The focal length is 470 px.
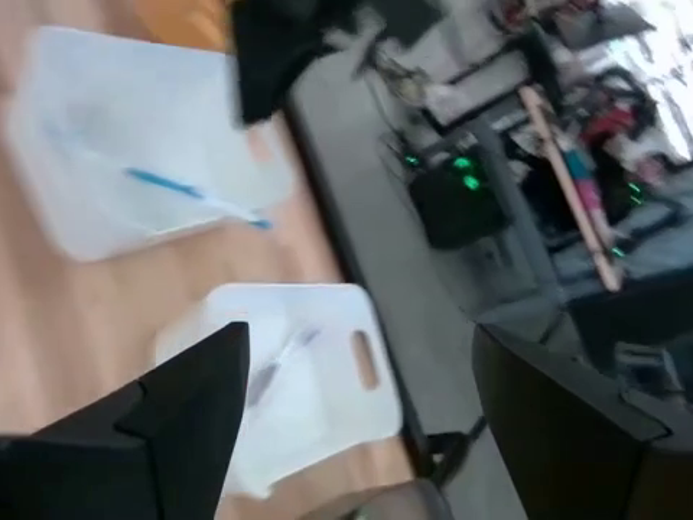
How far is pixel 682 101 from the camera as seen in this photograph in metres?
3.514

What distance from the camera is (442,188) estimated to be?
120.52 inches

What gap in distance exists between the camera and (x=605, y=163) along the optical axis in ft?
10.348

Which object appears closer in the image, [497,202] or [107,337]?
[107,337]

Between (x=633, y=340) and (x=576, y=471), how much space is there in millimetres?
4384

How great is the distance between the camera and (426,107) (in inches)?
146.19

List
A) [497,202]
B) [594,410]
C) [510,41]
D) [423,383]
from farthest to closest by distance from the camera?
[510,41], [497,202], [423,383], [594,410]

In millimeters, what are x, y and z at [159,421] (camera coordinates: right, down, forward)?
(-25, 21, 61)

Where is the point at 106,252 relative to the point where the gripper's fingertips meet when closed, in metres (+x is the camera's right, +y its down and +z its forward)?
(-0.167, -0.025, 0.199)

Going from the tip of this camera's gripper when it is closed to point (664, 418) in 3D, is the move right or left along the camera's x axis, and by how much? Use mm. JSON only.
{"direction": "right", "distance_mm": 40}

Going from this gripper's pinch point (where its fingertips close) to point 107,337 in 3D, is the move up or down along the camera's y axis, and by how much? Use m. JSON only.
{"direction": "down", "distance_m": 0.035}

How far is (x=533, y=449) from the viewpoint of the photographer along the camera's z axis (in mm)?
83

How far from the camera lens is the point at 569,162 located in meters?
2.927

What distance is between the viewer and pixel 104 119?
375 mm

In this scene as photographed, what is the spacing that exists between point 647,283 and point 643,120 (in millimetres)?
1250

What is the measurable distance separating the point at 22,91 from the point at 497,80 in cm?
387.3

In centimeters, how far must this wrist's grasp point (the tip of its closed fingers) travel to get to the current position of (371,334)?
34.5

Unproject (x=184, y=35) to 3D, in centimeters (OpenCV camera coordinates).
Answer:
(-15.8, -21.8, 44.5)

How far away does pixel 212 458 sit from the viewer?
0.081 m

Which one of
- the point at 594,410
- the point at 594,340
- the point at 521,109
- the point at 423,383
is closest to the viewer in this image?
the point at 594,410

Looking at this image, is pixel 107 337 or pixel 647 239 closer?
pixel 107 337

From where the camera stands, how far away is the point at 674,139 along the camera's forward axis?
355.3 cm

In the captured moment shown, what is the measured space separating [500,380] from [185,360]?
0.199ft

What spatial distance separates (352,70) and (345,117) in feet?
1.827

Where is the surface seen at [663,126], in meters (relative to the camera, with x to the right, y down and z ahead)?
(2.318, -0.980, 3.573)

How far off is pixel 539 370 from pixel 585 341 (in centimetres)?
442.0
